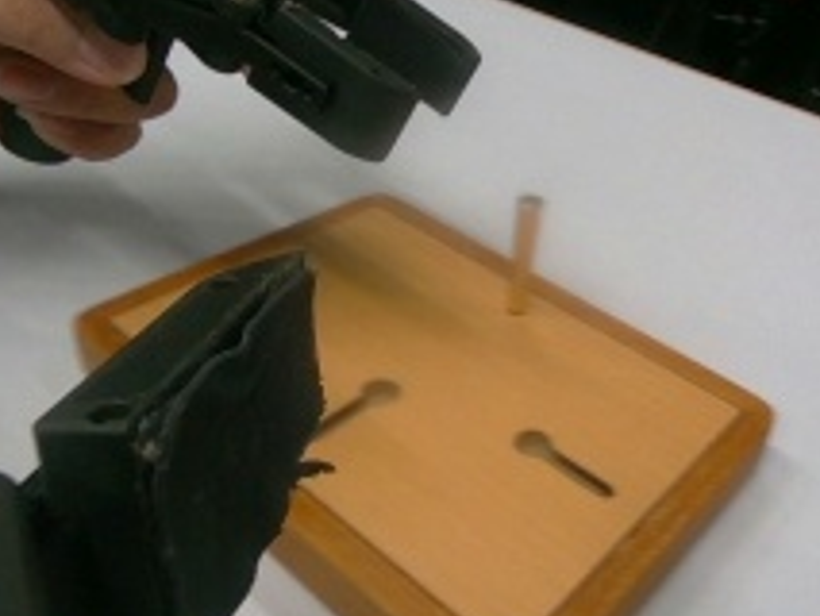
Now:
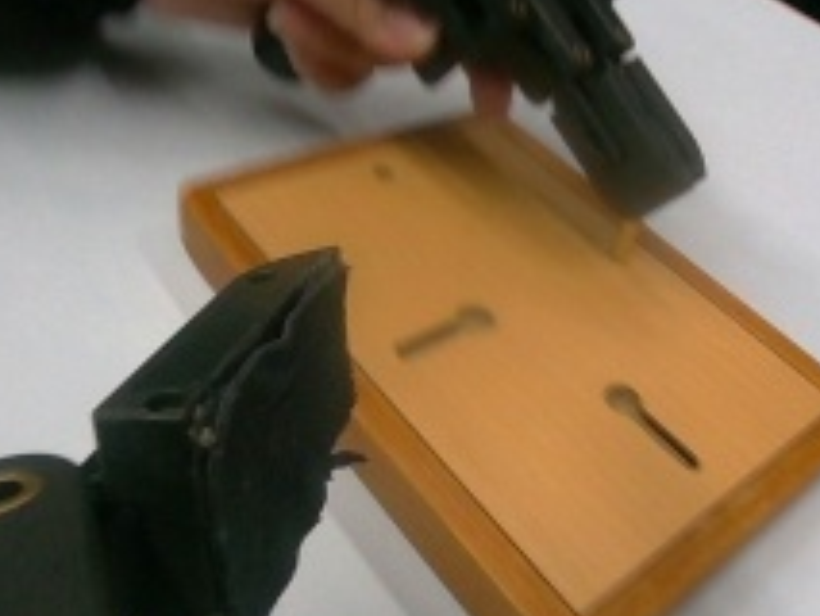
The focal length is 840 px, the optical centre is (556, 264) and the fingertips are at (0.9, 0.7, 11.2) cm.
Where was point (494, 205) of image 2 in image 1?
[386, 282]
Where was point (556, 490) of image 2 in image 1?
[473, 540]
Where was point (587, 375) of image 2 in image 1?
[494, 426]
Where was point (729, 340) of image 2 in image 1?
[631, 370]
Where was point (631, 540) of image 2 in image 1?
[553, 575]
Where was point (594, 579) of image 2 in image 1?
out of view
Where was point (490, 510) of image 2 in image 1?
[409, 569]
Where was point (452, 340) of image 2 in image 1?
[358, 416]
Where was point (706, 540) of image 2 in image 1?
[627, 562]
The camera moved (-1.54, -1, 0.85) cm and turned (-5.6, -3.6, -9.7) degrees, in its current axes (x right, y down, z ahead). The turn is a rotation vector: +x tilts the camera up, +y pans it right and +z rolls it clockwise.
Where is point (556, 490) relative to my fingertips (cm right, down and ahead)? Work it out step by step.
Same point in image 1: (473, 540)
Lens distortion: small
Without the rotation = (473, 540) rotated by (5.6, 3.6, 9.7) degrees = (490, 438)
Parallax in x = 490 - 556 = -66 px
Pixels from centre = 490 - 556 = -66 px
Depth = (focal length · move right - pixels from centre · move ahead) / parallax = (840 · (-1.54) - (-66) · 0.85) / (-66) = (-1293.6 - (-56.1)) / (-66) = -1237.5 / (-66) = 18.8 cm
Right of the camera = (x - centre x) · depth / focal length = (556 - 556) · 18.8 / 840 = 0.0 cm
Down from the camera = (y - centre y) · depth / focal length = (490 - 264) · 18.8 / 840 = 5.1 cm
From the fingertips = (right, down, depth) - fingertips = (0.0, 5.1, 18.8) - (0.9, 0.7, 11.2) = (-0.9, 4.4, 7.6) cm
If I closed now, would that point be between the fingertips? no
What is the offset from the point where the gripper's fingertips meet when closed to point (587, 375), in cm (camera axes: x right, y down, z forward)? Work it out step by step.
Same point in image 1: (494, 426)
Lens distortion: small
Without the rotation = (494, 426) rotated by (5.6, 3.6, 9.7) degrees = (528, 334)
Parallax in x = 528 - 587 = -59 px
Pixels from centre = 528 - 556 = -28 px
Depth = (focal length · move right - pixels from centre · move ahead) / parallax = (840 · (-1.54) - (-28) · 0.85) / (-59) = (-1293.6 - (-23.8)) / (-59) = -1269.8 / (-59) = 21.5 cm
Right of the camera = (x - centre x) · depth / focal length = (587 - 556) · 21.5 / 840 = 0.8 cm
Down from the camera = (y - centre y) · depth / focal length = (375 - 264) · 21.5 / 840 = 2.8 cm
From the fingertips = (right, down, depth) - fingertips = (0.8, 2.8, 21.5) - (0.9, 0.7, 11.2) = (-0.1, 2.1, 10.3) cm
If I closed now, would that point be between the fingertips? no
